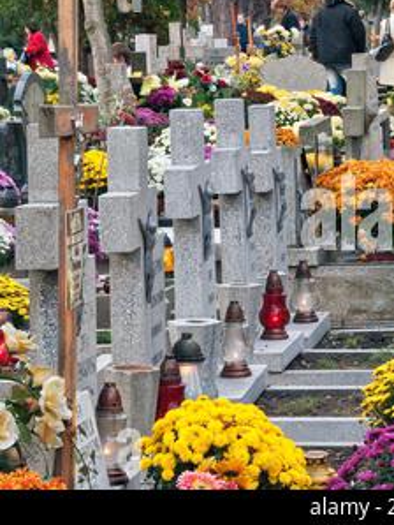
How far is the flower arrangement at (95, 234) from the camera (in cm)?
1570.3
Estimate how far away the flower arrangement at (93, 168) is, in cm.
1771.9
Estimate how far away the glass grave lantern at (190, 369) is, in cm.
1084.4
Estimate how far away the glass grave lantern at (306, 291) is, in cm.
1438.3
